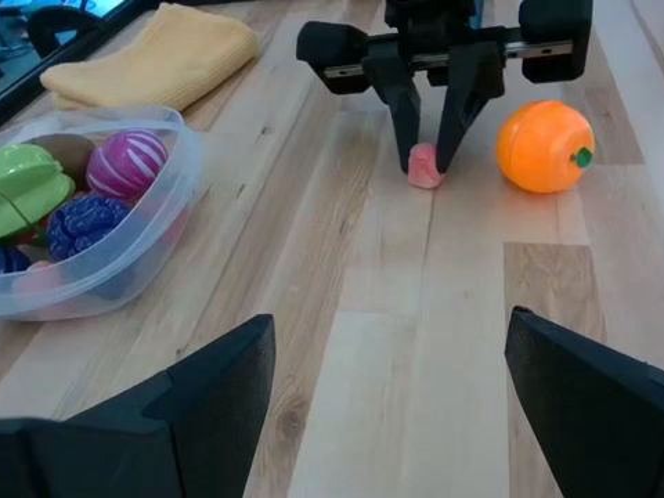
Input: in my own camera frame should I move up or down so I'm pointing straight at the orange toy fruit @ (545, 133)
Output: up
Input: Sighting down the gripper, is the small pink crinkled toy @ (426, 177) within 30 mm of that line?
Output: no
Input: Which way must you shift to be aligned with the orange toy fruit @ (545, 133): left or right?
Output: right
Input: Teleop check — nudging the hand 400 mm forward, would it still be short of the orange toy fruit @ (545, 133)?
Output: no
